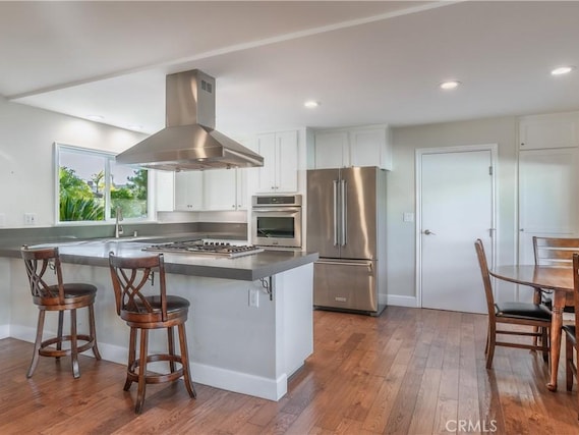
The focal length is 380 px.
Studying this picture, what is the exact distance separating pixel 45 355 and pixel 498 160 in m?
4.94

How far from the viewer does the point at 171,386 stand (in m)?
2.61

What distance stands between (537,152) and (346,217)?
7.47 ft

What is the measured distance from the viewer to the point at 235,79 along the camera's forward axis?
314cm

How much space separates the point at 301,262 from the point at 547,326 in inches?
71.7

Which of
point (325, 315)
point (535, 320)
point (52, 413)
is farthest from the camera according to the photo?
point (325, 315)

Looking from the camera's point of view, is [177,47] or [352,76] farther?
[352,76]

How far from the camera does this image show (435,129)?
15.9 feet

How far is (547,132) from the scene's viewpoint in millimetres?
4399

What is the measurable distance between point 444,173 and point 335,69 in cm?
250

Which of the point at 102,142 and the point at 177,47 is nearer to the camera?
the point at 177,47

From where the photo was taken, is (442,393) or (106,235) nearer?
(442,393)

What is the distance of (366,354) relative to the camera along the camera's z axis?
128 inches

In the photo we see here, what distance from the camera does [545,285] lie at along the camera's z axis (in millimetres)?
2513

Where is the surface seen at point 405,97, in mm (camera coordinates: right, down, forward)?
(1103, -1145, 3675)

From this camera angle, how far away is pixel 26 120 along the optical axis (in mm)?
3805

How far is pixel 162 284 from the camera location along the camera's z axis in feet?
7.26

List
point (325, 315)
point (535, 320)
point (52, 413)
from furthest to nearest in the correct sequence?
point (325, 315)
point (535, 320)
point (52, 413)

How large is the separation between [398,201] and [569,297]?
2615 mm

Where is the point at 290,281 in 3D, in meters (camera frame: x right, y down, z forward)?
(0.01, 0.45, 2.66)

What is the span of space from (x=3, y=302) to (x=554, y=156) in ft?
19.7

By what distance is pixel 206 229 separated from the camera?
20.1ft

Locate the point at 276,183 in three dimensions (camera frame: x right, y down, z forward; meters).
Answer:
(-0.18, -0.44, 5.00)
